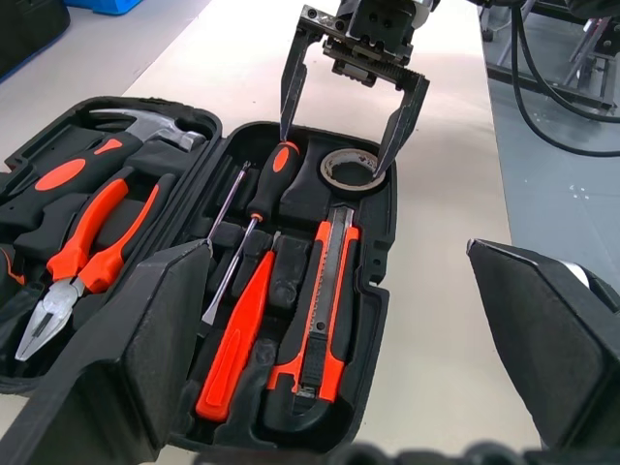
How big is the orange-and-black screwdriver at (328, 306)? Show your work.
Actual size ≈ 13.5 cm
Edge pixels: (288, 432), (354, 227)
Size in pixels = sqrt((354 - 288)^2 + (432 - 227)^2) = 215 px
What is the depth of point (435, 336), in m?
0.246
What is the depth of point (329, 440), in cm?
18.5
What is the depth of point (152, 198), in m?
0.268
